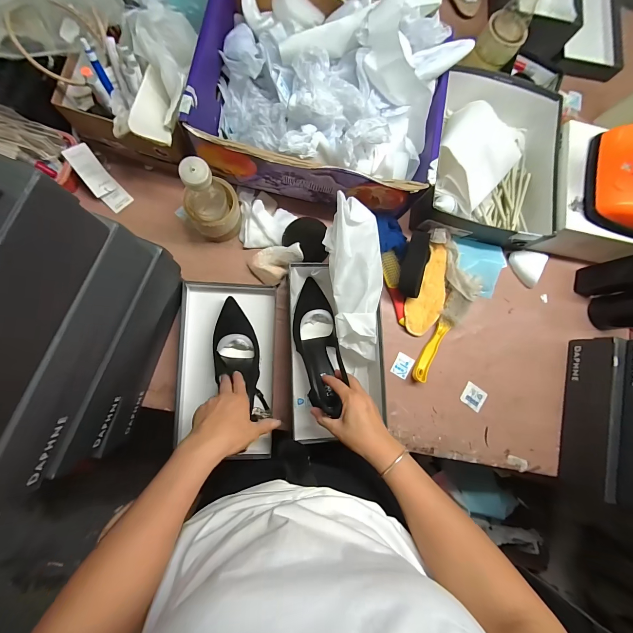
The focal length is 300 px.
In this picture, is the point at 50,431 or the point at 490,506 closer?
the point at 50,431

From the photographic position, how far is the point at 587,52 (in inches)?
30.37

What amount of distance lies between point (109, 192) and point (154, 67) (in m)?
0.22

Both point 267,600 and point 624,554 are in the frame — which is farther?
point 624,554

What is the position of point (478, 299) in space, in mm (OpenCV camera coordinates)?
(344, -37, 639)

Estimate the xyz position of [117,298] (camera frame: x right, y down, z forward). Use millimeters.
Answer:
(-226, -21, 341)

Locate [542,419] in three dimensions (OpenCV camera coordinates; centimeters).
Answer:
(47.2, 21.5, 62.9)

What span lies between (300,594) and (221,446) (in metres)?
0.19

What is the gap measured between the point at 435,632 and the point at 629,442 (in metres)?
0.58

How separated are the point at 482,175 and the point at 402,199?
15.9cm

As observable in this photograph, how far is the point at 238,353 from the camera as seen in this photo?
0.54 meters

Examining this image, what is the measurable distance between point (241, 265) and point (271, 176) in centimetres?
17.1

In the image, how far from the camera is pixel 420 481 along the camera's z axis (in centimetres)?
37.3

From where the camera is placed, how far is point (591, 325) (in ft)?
2.18

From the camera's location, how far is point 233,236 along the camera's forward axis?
578mm

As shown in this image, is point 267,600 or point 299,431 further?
point 299,431

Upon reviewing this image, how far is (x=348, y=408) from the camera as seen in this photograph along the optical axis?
438 millimetres

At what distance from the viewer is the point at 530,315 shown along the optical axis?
2.159ft

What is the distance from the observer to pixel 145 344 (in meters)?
0.46

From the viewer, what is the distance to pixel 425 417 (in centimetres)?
59.2

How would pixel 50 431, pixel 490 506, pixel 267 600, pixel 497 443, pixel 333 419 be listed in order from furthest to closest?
pixel 490 506, pixel 497 443, pixel 333 419, pixel 50 431, pixel 267 600

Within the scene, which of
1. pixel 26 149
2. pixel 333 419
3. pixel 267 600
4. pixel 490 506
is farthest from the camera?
pixel 490 506

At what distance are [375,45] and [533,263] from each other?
50.9cm
